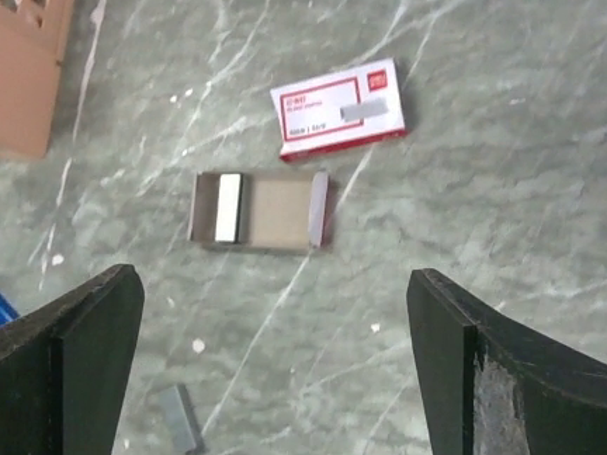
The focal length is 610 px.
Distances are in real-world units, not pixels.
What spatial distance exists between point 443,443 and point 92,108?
331 mm

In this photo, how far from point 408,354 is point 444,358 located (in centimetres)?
18.4

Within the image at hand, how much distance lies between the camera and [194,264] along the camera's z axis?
34.0 centimetres

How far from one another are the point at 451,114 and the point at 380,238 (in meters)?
0.071

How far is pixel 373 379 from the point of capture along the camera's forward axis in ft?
0.971

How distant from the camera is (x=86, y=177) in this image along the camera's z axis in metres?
0.375

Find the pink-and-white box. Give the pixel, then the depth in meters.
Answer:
[337, 107], 0.313 meters

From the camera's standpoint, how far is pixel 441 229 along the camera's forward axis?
0.296 metres

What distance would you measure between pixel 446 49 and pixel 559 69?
0.183 ft

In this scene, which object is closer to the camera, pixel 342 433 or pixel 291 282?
pixel 342 433

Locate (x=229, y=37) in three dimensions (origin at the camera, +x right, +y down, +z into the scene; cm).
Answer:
(-4.4, -11.2, 35.5)

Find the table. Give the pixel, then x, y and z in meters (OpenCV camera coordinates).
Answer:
(534, 292), at (0.104, 0.029, 0.277)

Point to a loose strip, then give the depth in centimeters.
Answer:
[180,420], 32.1 centimeters

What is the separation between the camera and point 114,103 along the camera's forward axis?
0.377m

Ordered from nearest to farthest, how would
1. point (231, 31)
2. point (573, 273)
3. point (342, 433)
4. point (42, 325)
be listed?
1. point (42, 325)
2. point (573, 273)
3. point (342, 433)
4. point (231, 31)

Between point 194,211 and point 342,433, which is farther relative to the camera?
point 194,211

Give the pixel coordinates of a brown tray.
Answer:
(271, 214)

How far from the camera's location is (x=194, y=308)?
13.21 inches

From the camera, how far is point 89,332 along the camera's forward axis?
11.5 centimetres

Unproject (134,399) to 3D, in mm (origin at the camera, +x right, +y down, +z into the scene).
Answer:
(-94, 95, 340)

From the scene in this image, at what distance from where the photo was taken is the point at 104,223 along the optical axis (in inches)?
14.37
